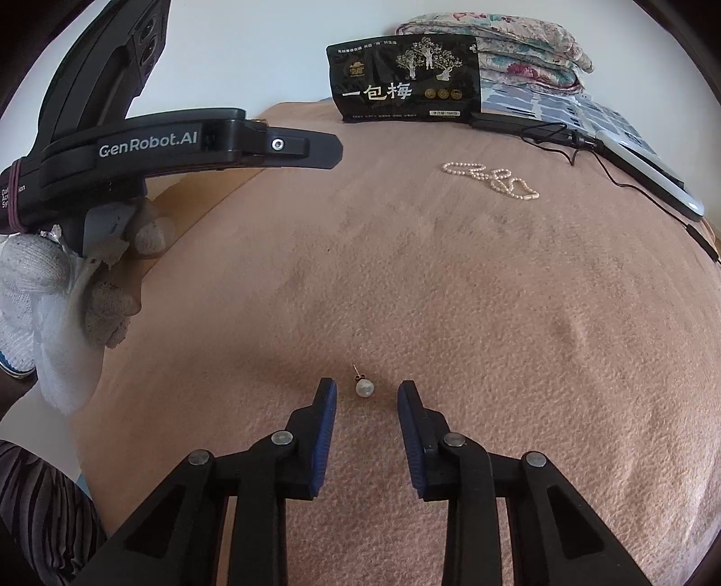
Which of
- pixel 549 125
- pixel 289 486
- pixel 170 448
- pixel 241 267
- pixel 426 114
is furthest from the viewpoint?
pixel 426 114

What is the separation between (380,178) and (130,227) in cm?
21.9

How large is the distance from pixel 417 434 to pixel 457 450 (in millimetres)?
14

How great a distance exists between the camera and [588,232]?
167mm

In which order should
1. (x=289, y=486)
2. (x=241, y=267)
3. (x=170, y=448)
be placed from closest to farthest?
(x=289, y=486) < (x=170, y=448) < (x=241, y=267)

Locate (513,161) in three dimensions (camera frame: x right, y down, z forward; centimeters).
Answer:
(17.0, -17.2, 24.5)

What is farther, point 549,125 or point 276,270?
point 549,125

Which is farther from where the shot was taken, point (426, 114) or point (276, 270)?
point (426, 114)

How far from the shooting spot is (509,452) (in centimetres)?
10.2

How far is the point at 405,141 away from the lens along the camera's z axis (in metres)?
0.300

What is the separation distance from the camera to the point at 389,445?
0.116m

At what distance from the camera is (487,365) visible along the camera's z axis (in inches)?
5.03

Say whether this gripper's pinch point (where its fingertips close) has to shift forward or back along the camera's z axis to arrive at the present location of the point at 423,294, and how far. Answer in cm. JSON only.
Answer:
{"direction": "forward", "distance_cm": 3.0}

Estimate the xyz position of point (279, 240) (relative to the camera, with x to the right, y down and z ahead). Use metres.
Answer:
(-0.068, -0.060, 0.214)

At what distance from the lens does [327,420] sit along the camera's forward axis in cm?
9.4

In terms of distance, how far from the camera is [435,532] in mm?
89

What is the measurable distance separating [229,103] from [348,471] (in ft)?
2.403

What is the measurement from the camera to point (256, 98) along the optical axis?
1.649 feet

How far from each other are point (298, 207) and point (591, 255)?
25.4cm

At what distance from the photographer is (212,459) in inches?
2.56

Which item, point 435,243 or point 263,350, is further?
point 435,243

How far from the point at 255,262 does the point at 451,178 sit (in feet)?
0.631

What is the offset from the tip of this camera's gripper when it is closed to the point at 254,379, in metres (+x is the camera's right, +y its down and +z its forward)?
(-0.062, 0.001, 0.016)

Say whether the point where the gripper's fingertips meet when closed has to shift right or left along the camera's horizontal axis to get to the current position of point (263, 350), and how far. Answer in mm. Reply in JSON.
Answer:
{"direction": "left", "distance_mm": 59}

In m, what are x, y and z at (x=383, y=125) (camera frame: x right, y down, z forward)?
(0.032, -0.285, 0.352)

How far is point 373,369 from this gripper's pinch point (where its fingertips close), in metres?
0.013

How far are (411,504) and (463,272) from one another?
0.133m
